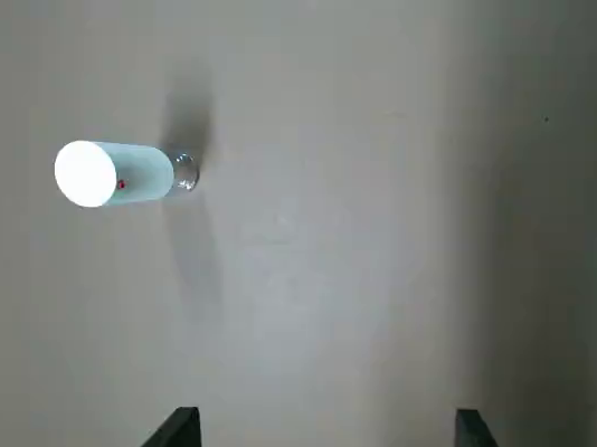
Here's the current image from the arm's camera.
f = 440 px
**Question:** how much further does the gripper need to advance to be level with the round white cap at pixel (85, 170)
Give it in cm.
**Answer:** 24.1 cm

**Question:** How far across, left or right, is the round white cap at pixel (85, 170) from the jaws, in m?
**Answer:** left 0.236 m

